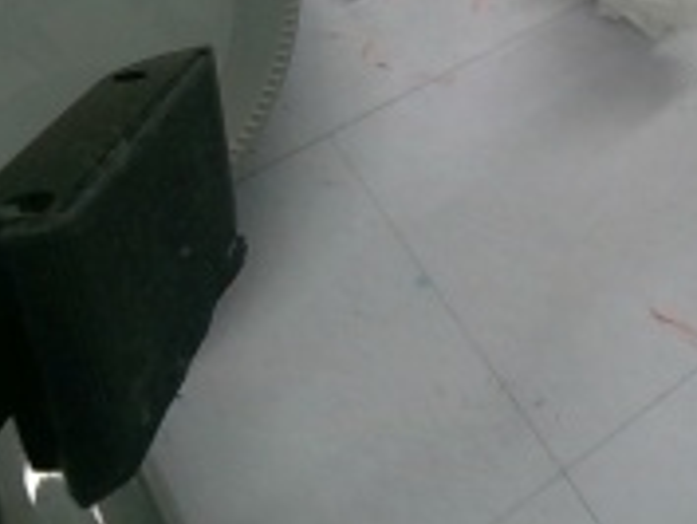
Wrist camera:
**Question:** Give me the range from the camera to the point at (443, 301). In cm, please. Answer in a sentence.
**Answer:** The z-distance from the camera to the point at (443, 301) is 18.4 cm.

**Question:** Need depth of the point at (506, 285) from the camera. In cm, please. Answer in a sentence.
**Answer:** The z-distance from the camera to the point at (506, 285) is 18.4 cm.

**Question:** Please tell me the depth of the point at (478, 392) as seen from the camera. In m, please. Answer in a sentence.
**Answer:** From the lens, the point at (478, 392) is about 0.176 m away.

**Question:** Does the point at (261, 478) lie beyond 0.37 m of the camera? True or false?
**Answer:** False.

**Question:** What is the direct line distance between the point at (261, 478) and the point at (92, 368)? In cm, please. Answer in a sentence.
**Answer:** The actual distance between the point at (261, 478) and the point at (92, 368) is close to 9.9 cm.

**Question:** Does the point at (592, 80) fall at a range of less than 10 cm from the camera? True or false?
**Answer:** False.

